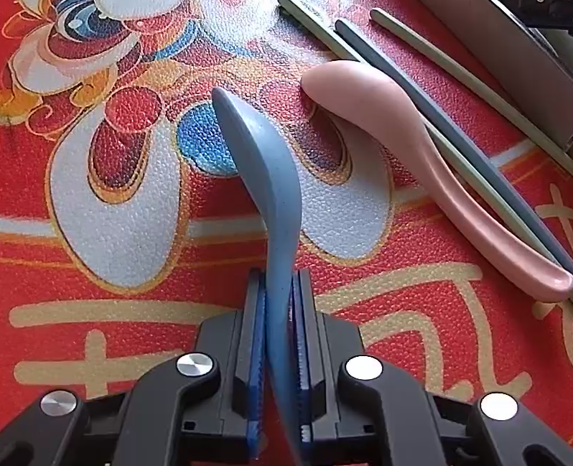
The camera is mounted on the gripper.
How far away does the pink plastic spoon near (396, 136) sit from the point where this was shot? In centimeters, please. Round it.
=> 17 cm.
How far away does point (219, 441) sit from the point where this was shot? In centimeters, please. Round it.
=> 7 cm.
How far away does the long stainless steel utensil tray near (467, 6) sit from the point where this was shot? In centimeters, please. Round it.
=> 23 cm.
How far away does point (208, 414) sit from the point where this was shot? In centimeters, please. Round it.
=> 7 cm.
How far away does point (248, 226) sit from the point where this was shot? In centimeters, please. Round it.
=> 15 cm.
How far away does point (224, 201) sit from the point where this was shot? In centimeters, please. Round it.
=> 15 cm.
